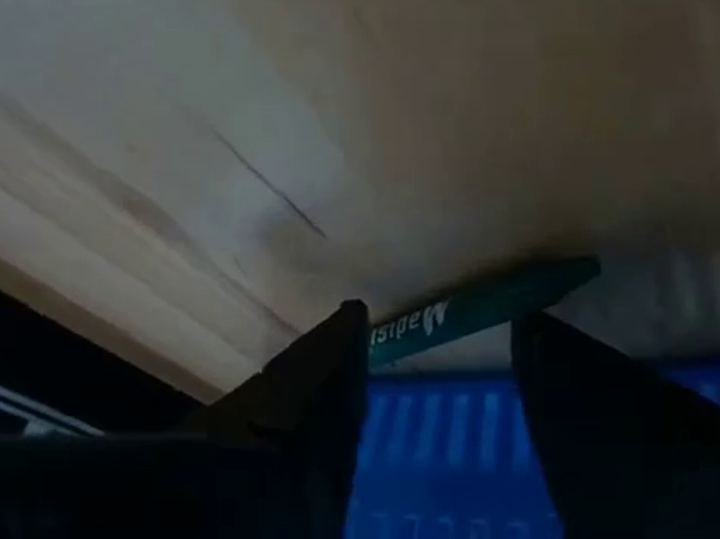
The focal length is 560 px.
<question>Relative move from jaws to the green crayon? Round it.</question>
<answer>Right: 0cm, up: 2cm, back: 2cm</answer>
